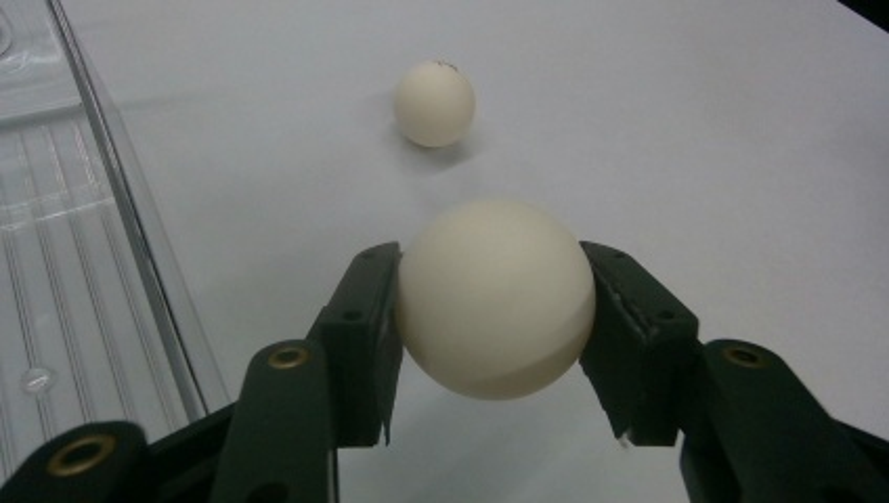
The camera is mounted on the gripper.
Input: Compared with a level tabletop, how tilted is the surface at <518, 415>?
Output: 0 deg.
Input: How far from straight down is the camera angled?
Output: 33 deg.
